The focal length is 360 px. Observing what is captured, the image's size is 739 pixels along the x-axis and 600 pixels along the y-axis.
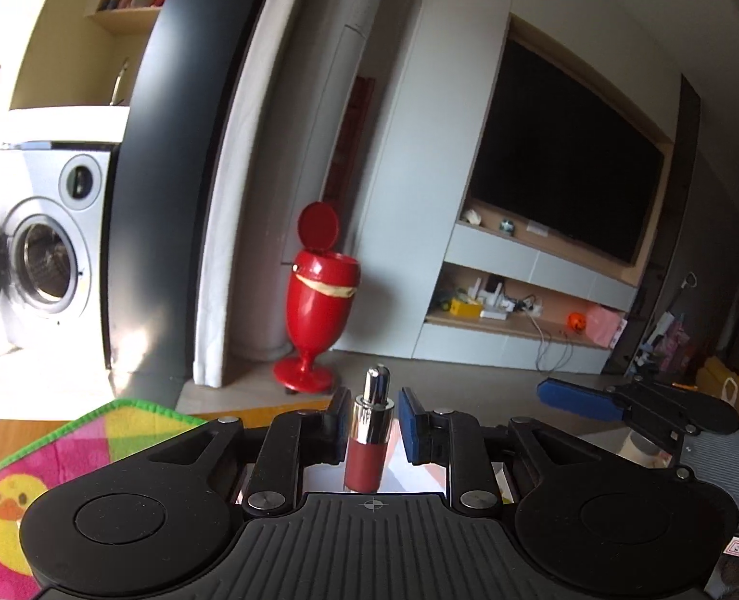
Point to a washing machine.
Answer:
(49, 251)

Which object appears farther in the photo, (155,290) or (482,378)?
(482,378)

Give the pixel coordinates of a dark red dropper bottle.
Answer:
[369,443]

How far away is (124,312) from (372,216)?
1113 millimetres

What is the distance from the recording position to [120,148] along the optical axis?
863 mm

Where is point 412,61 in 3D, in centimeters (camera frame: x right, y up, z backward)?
(19.2, 108.3, -136.5)

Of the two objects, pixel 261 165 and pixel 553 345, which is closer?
pixel 261 165

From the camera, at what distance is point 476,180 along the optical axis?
1.703m

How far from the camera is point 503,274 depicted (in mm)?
1874

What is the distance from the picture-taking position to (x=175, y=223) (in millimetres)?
1003

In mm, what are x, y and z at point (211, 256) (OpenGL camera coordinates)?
(-505, 141, -1070)

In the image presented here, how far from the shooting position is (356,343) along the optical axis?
1.816m

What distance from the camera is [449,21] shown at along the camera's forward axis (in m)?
1.298

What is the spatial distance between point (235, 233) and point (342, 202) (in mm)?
713

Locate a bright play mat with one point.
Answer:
[58,453]

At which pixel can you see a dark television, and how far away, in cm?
(563, 169), 178.1 cm

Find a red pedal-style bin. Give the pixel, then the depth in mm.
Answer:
(321,299), 1211 mm

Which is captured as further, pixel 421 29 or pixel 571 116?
pixel 571 116

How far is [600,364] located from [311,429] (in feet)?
9.579

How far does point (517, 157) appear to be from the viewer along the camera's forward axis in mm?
1693

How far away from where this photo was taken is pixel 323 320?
49.44 inches

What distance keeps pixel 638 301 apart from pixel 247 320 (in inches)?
111.94
